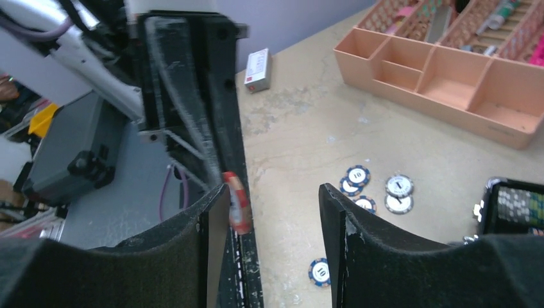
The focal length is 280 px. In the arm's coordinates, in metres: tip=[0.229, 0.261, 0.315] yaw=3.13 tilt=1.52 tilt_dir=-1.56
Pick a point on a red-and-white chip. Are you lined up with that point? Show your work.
Red-and-white chip: at (240, 206)
Where the gripper would land, going straight down: (366, 289)
Offset right in the picture ≈ -0.027 m
Offset up in the picture ≈ -0.002 m
Picture right, in the arm's axes = (cos(yaw), sin(yaw)) = (cos(3.13), sin(3.13)) = (-1.000, 0.012)
Picture up, in the arm's axes = (-sin(yaw), cos(yaw)) = (-0.012, -1.000)
Move = offset right × picture right + offset up × picture up = -0.027 × (-1.000, 0.012) + (-0.002) × (-0.012, -1.000) = (0.027, 0.002) m
Goal = tip + move = (0.229, 0.261) + (0.027, 0.002) = (0.256, 0.263) m
Length of the move = √(0.027² + 0.002²) = 0.027 m
Lined up (within 0.02 m)? 0.027 ≥ 0.02, so no
